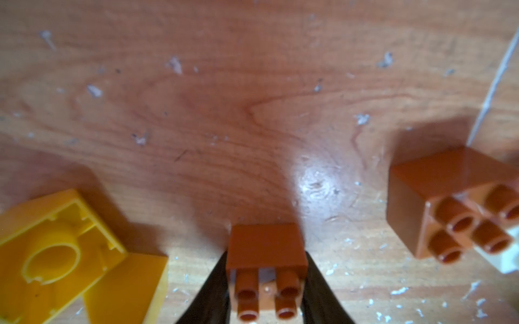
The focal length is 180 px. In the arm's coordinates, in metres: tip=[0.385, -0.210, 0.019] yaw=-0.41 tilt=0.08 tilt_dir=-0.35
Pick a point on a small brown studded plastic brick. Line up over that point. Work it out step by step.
Small brown studded plastic brick: at (265, 243)
Spot straight below the gripper: (262, 259)
Gap right in the image ≈ 0.001 m
Gap up in the image ≈ 0.021 m
Image right, in the arm's axes = (cos(yaw), sin(yaw)) = (cos(-0.41), sin(-0.41)) = (0.917, -0.399)
Image up, in the arm's axes = (-sin(yaw), cos(yaw)) = (0.399, 0.917)
Move = gap right · image right + gap up · image up = 0.001 · (0.917, -0.399) + 0.021 · (0.399, 0.917) = (0.009, 0.019) m
Target = tip + move = (0.385, -0.210) + (0.009, 0.019) = (0.394, -0.191) m
Length of the move = √(0.009² + 0.019²) = 0.021 m
Lined up already (within 0.02 m)? 0.021 ≥ 0.02, so no
